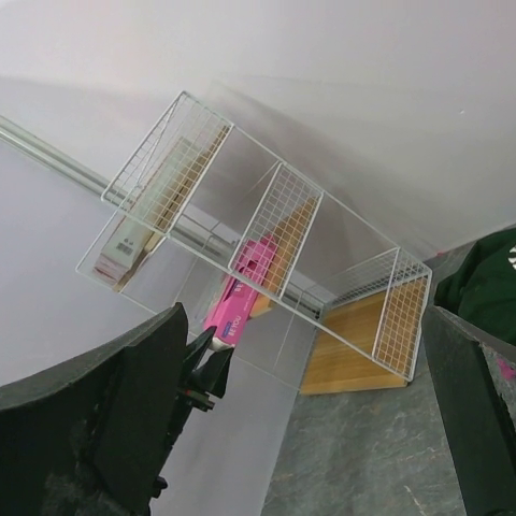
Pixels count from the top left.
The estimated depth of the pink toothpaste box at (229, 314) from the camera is 562 millimeters.
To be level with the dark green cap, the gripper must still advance 197 millimeters.
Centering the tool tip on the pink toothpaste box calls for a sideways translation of 104 millimeters left.
